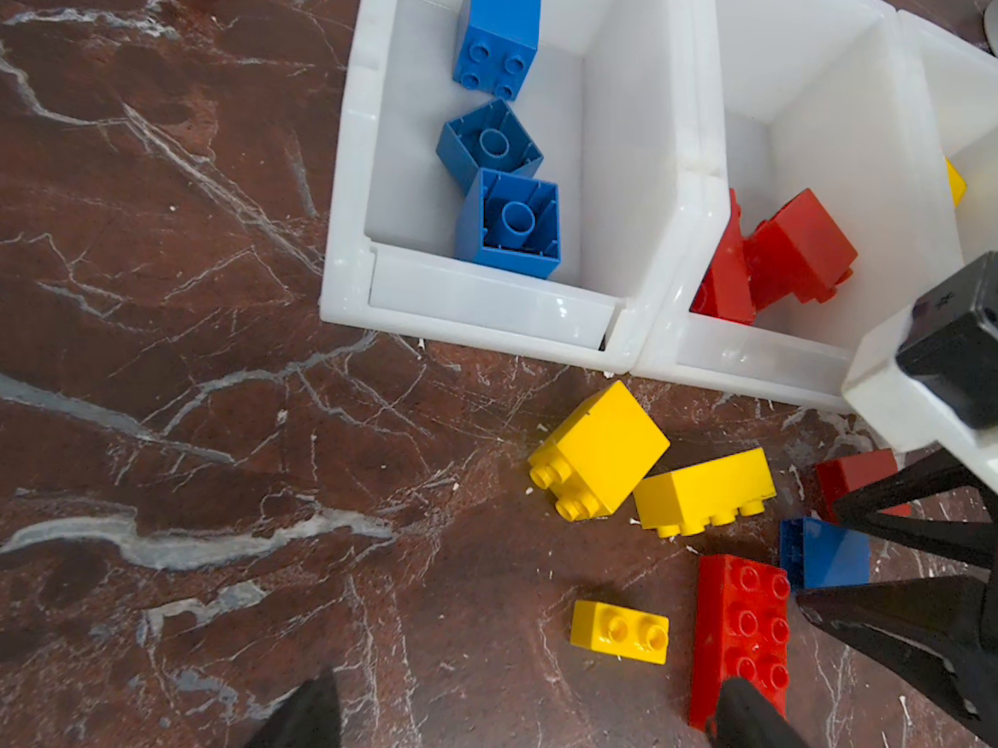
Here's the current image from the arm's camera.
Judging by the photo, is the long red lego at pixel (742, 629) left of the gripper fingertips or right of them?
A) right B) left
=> A) right
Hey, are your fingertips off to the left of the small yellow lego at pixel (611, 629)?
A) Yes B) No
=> A) Yes
